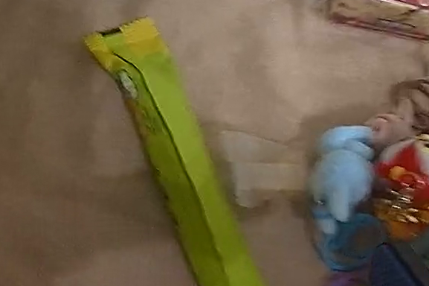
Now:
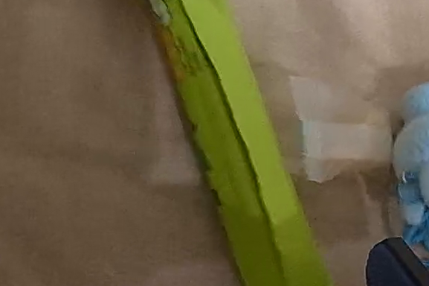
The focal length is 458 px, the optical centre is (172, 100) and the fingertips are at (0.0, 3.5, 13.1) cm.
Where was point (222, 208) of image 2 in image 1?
[178, 227]
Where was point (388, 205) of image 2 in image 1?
[309, 221]
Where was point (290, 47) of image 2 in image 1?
[229, 106]
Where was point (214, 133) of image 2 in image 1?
[171, 174]
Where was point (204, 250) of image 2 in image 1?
[166, 258]
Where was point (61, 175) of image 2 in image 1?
[58, 207]
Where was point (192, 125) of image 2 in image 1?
[155, 169]
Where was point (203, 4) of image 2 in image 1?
[160, 79]
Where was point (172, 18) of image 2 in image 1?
[138, 92]
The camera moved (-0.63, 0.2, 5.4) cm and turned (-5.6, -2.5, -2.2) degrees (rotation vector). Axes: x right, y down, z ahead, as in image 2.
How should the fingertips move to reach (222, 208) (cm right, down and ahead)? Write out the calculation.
Same point in image 1: (178, 227)
Lens distortion: small
Without the rotation = (178, 227) rotated by (5.6, 2.5, 2.2) degrees = (194, 181)
Parallax in x = 194 - 222 = -28 px
Pixels from centre = 194 - 172 = 22 px
Depth = (focal length * move right - pixels from centre * move ahead) / parallax = (458 * (-0.63) - 22 * 5.4) / (-28) = (-288.54 - 118.8) / (-28) = -407.34 / (-28) = 14.5 cm
Right of the camera = (x - centre x) * depth / focal length = (222 - 172) * 14.5 / 458 = 1.6 cm
Down from the camera = (y - centre y) * depth / focal length = (208 - 100) * 14.5 / 458 = 3.4 cm
From the fingertips = (right, down, depth) - fingertips = (1.6, 3.4, 14.5) - (0.0, 3.5, 13.1) = (1.6, -0.1, 1.4) cm
Is that point where the fingertips would close? maybe
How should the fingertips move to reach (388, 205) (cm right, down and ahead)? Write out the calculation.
Same point in image 1: (309, 221)
Lens distortion: too large to triangulate
Depth by eye ~ 14.4 cm
Right of the camera ~ 7.5 cm
Down from the camera ~ 3.7 cm
From the fingertips = (right, down, depth) - fingertips = (7.5, 3.7, 14.4) - (0.0, 3.5, 13.1) = (7.5, 0.2, 1.3) cm
Is that point where the fingertips would close? no
